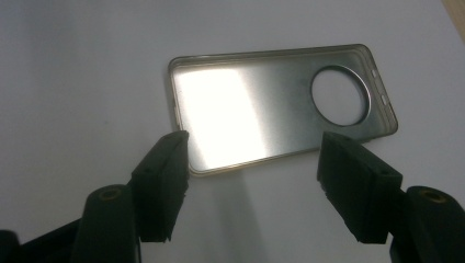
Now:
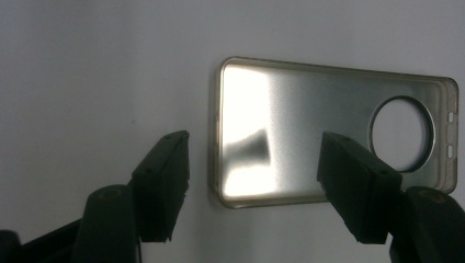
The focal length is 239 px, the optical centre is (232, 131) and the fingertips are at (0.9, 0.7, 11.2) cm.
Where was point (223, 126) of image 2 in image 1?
[182, 112]
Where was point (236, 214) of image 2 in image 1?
[213, 181]
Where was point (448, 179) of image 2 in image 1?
[391, 122]
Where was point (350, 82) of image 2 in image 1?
[281, 63]
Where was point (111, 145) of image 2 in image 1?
[91, 144]
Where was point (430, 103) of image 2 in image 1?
[354, 67]
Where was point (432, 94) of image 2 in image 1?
[353, 60]
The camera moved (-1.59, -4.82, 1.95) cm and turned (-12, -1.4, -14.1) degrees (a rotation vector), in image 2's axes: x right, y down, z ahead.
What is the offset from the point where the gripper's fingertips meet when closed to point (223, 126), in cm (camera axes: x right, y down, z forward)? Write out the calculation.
Same point in image 1: (182, 112)
Lens distortion: small
Without the rotation = (182, 112) rotated by (12, 1.4, 14.1) degrees = (199, 49)
Disparity in y = 49 - 126 = -77 px
Pixels from centre = 49 - 131 = -82 px
Depth = (focal length * move down - pixels from centre * move ahead) / disparity = (239 * (-4.82) - (-82) * 1.95) / (-77) = (-1151.98 - (-159.9)) / (-77) = -992.08 / (-77) = 12.9 cm
Right of the camera = (x - centre x) * depth / focal length = (223 - 232) * 12.9 / 239 = -0.5 cm
Down from the camera = (y - centre y) * depth / focal length = (126 - 131) * 12.9 / 239 = -0.3 cm
From the fingertips = (right, down, depth) - fingertips = (-0.5, -0.3, 12.9) - (0.9, 0.7, 11.2) = (-1.4, -1.0, 1.7) cm
Is that point where the fingertips would close? no
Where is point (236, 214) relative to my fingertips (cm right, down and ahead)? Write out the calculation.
Same point in image 1: (213, 181)
Lens distortion: small
Without the rotation = (213, 181) rotated by (12, 1.4, 14.1) degrees = (214, 125)
Disparity in y = 125 - 214 = -89 px
Pixels from centre = 125 - 131 = -6 px
Depth = (focal length * move down - pixels from centre * move ahead) / disparity = (239 * (-4.82) - (-6) * 1.95) / (-89) = (-1151.98 - (-11.7)) / (-89) = -1140.28 / (-89) = 12.8 cm
Right of the camera = (x - centre x) * depth / focal length = (236 - 232) * 12.8 / 239 = 0.2 cm
Down from the camera = (y - centre y) * depth / focal length = (214 - 131) * 12.8 / 239 = 4.4 cm
From the fingertips = (right, down, depth) - fingertips = (0.2, 4.4, 12.8) - (0.9, 0.7, 11.2) = (-0.7, 3.7, 1.6) cm
Is that point where the fingertips would close? no
